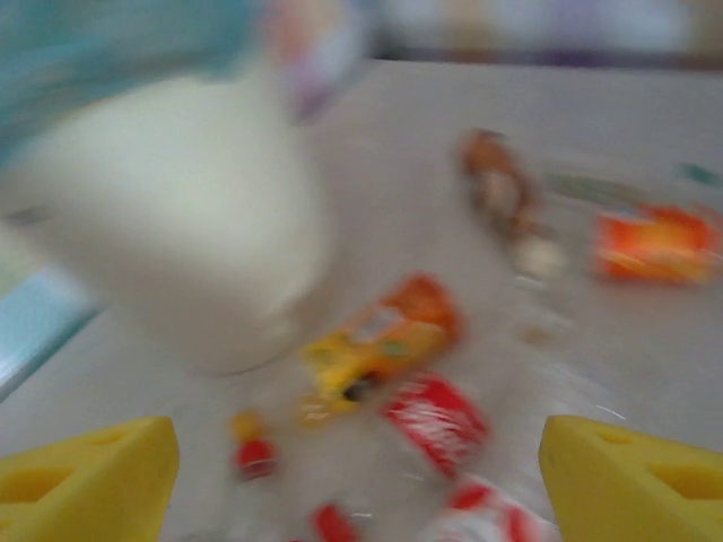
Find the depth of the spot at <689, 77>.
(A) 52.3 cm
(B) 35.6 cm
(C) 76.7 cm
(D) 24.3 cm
(A)
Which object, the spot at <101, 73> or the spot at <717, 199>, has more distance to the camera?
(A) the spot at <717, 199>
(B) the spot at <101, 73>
(A)
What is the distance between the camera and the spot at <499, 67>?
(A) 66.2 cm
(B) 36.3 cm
(A)
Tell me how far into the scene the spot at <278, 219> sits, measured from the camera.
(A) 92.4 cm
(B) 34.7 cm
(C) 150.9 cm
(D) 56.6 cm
(B)
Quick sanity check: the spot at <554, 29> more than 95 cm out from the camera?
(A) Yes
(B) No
(B)
